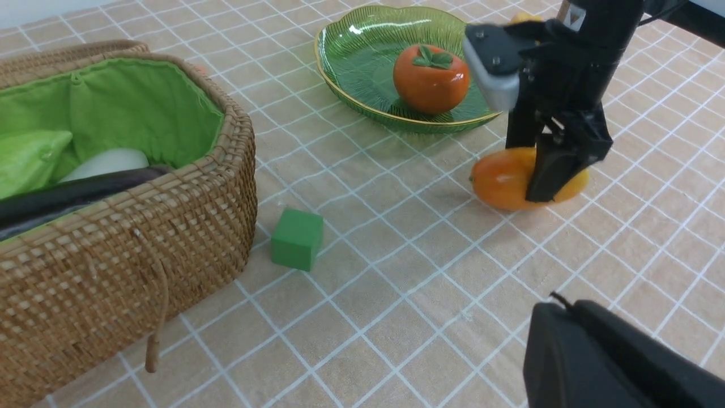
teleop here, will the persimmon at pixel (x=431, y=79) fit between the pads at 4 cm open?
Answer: No.
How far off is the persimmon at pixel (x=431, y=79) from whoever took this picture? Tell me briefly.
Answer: The estimated depth of the persimmon at pixel (x=431, y=79) from the camera is 562 mm.
